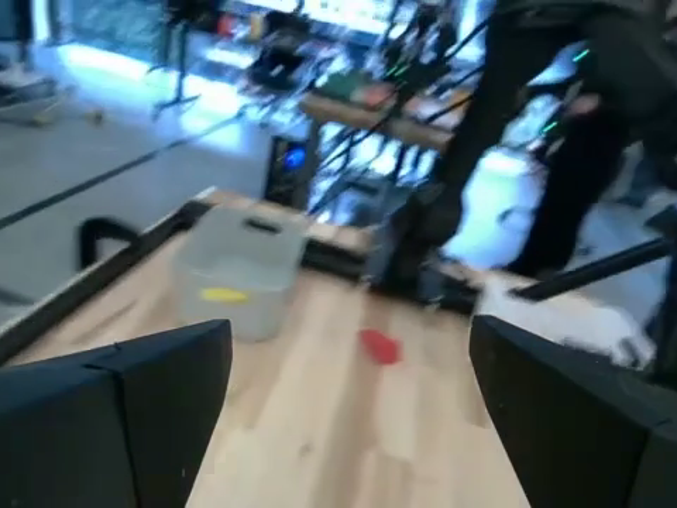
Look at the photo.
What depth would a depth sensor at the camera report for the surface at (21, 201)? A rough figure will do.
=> It's 2349 mm away.
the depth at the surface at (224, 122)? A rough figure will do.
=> 4390 mm.
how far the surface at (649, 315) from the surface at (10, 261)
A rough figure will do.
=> Somewhere around 2248 mm.
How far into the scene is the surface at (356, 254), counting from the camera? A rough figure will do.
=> I'd estimate 757 mm.
